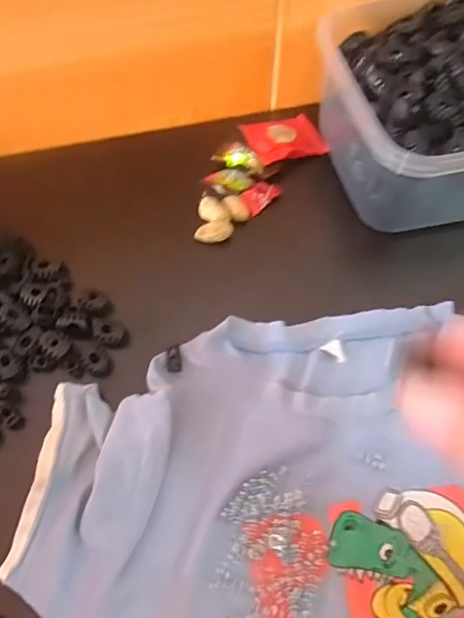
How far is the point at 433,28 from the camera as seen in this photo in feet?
1.14

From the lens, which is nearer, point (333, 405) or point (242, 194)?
point (333, 405)

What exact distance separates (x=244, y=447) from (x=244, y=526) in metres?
0.04

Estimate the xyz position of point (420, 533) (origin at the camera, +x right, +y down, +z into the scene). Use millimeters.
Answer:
(108, 129, 269)

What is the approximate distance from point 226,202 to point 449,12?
0.714ft

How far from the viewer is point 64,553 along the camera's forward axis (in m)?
0.26

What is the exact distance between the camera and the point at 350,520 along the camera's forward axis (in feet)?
0.89

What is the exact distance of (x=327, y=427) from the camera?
0.29 meters

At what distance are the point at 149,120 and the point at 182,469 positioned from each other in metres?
0.29

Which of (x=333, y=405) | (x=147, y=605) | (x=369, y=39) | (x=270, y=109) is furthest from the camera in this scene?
(x=270, y=109)

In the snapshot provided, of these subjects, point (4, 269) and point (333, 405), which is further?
point (4, 269)

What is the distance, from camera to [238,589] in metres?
0.25

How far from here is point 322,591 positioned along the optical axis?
0.836 feet

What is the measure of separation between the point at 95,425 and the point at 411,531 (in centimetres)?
19.6

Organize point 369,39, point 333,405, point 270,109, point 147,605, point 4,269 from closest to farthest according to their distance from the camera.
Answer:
1. point 147,605
2. point 333,405
3. point 4,269
4. point 369,39
5. point 270,109

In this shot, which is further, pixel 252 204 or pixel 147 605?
pixel 252 204

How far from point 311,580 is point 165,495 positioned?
93mm

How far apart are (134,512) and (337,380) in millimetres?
147

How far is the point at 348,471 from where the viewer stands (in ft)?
0.92

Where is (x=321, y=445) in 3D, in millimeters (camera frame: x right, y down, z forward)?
(54, 83, 284)

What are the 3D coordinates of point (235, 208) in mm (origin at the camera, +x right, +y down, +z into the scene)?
(3, -77, 356)

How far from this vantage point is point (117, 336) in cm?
31.6

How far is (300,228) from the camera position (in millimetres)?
435
